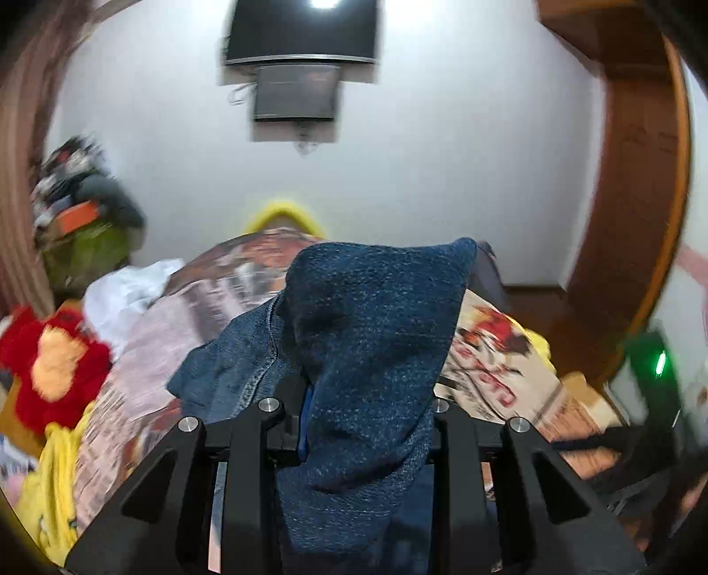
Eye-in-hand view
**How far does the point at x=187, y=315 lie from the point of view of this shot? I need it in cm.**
44.9 centimeters

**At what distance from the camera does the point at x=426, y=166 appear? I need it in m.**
1.311 meters

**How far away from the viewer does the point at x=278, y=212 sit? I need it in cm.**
131.2 centimeters

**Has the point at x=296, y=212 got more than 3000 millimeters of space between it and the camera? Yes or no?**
No

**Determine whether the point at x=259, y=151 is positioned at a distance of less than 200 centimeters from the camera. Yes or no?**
Yes

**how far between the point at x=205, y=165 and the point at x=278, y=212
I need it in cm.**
48.0 centimeters

